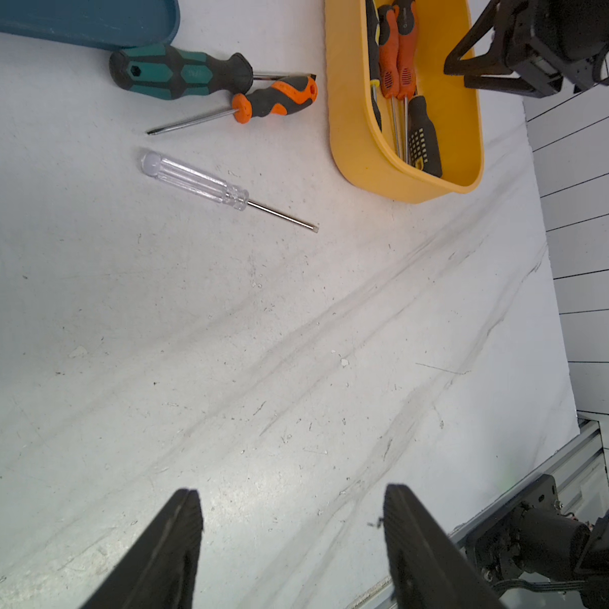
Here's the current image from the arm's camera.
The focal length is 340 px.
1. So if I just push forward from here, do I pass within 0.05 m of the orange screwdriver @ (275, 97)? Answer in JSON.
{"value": false}
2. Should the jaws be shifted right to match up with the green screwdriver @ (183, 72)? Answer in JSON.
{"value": false}
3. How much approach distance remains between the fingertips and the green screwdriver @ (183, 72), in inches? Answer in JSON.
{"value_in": 8.0}
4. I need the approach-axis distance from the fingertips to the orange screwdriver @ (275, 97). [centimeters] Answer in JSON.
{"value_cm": 25.1}
